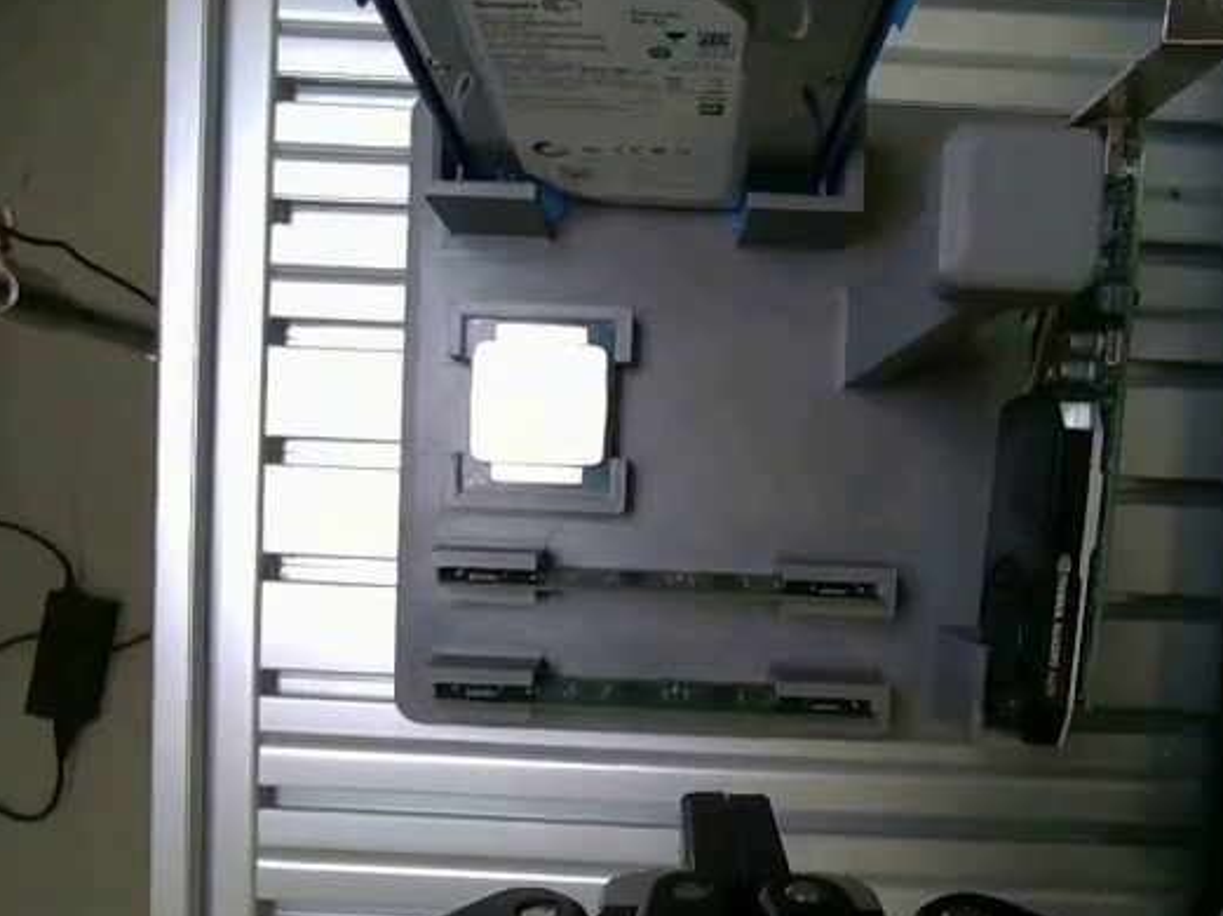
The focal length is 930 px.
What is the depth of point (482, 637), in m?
0.307
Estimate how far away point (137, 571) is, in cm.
116.8
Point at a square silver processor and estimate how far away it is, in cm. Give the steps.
Location: (541, 384)
Edges: (537, 483), (542, 324)
Span in the image = sqrt((542 - 537)^2 + (483 - 324)^2) = 159 px
True span ≈ 5.0 cm
Distance = focal length * true span / span in the image = 930 * 5.0 / 159 = 29.2 cm
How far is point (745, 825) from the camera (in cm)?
14.3
